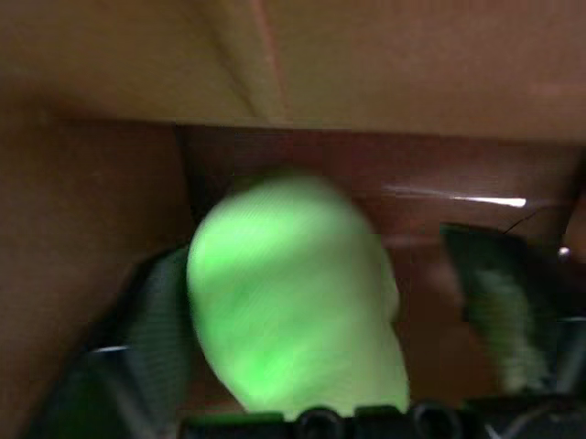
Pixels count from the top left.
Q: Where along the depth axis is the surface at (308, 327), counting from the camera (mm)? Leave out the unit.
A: 78
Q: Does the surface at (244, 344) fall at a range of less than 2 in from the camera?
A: no
